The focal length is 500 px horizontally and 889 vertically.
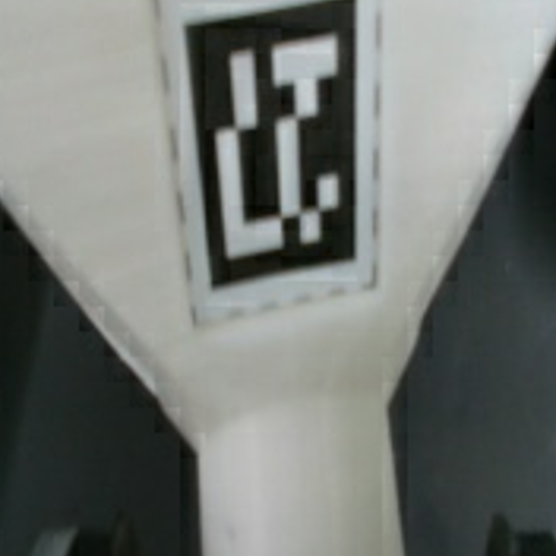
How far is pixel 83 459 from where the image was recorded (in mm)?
188

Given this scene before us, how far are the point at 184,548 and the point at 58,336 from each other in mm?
67

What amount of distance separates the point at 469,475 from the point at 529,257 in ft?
0.17

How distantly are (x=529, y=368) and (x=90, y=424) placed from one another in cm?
16.4

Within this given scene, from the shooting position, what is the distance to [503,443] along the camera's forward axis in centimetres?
18.0

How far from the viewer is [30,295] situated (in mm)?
195

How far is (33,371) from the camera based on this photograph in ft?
0.63

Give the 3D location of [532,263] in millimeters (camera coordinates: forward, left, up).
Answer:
(186, -95, 3)

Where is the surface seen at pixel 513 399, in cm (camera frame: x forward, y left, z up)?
(18.2, -8.6, -2.5)

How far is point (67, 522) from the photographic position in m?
0.19

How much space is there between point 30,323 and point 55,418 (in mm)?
23

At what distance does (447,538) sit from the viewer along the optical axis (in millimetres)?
178

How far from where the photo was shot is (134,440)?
188 millimetres

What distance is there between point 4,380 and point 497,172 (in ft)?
0.63

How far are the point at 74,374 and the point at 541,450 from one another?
6.85 inches

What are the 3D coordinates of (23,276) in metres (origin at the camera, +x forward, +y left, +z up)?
(0.195, 0.098, 0.000)

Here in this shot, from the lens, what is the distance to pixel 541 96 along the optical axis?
0.19 metres

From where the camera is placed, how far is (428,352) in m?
0.18
